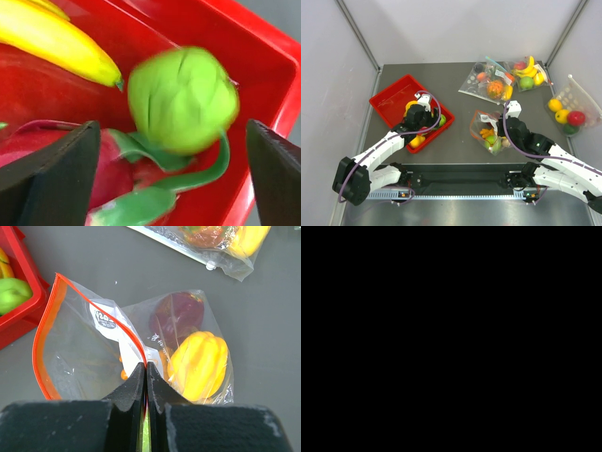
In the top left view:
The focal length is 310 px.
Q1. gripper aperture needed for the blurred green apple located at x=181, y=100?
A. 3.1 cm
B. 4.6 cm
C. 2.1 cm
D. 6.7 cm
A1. D

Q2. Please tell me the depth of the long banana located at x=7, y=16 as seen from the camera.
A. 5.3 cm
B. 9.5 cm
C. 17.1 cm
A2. C

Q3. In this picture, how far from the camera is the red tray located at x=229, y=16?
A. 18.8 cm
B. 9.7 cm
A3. A

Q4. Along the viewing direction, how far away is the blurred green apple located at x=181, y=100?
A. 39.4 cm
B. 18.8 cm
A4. B

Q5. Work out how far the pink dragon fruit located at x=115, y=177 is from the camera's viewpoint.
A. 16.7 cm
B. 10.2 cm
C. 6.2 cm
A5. A

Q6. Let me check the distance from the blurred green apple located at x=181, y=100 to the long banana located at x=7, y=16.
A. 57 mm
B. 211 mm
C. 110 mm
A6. C

